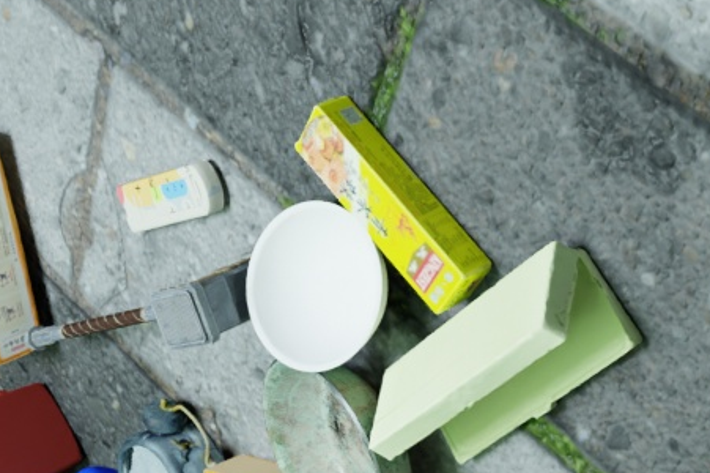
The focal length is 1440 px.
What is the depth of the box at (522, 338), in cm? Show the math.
Opposite edges: (373, 451), (607, 283)
Actual span across the view ≈ 17.6 cm
Span in pixels = √((607 − 373)² + (451 − 283)²) = 288 px
Depth = focal length × actual span / span in pixels = 1440 × 17.6 / 288 = 88.0 cm
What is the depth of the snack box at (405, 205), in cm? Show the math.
Opposite edges: (312, 112), (470, 296)
Actual span across the view ≈ 15.1 cm
Span in pixels = √((470 − 312)² + (296 − 112)²) = 243 px
Depth = focal length × actual span / span in pixels = 1440 × 15.1 / 243 = 89.5 cm
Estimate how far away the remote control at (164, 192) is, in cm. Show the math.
Opposite edges: (123, 212), (223, 182)
Actual span across the view ≈ 7.7 cm
Span in pixels = √((223 − 123)² + (212 − 182)²) = 104 px
Depth = focal length × actual span / span in pixels = 1440 × 7.7 / 104 = 106.6 cm
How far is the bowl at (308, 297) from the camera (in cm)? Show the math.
Opposite edges: (317, 201), (317, 373)
Actual span across the view ≈ 11.4 cm
Span in pixels = 373 − 201 = 172 px
Depth = focal length × actual span / span in pixels = 1440 × 11.4 / 172 = 95.4 cm
